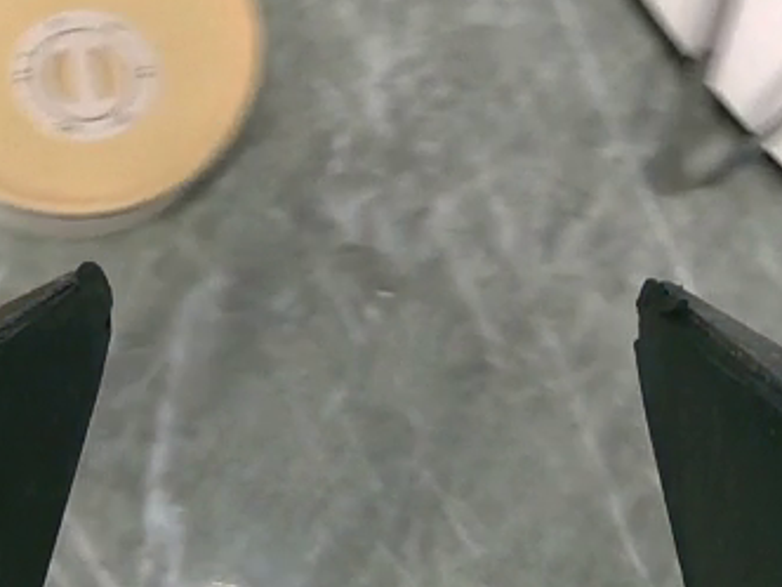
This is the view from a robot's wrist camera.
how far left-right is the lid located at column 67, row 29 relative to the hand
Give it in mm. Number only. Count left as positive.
104
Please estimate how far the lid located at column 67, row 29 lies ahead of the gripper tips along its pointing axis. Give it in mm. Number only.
141
